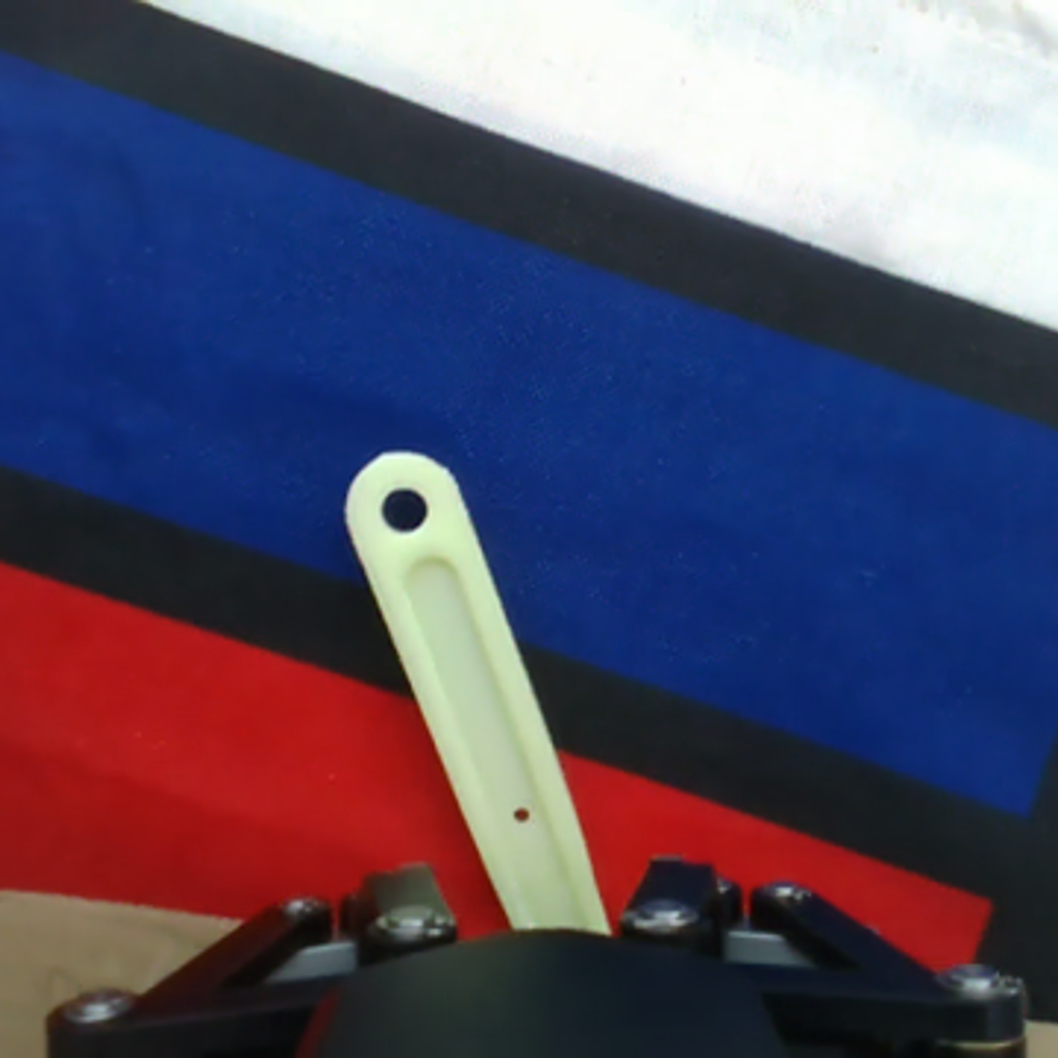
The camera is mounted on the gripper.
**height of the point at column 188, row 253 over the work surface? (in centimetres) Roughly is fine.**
approximately 0 cm

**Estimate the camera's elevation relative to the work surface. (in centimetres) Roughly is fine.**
approximately 29 cm

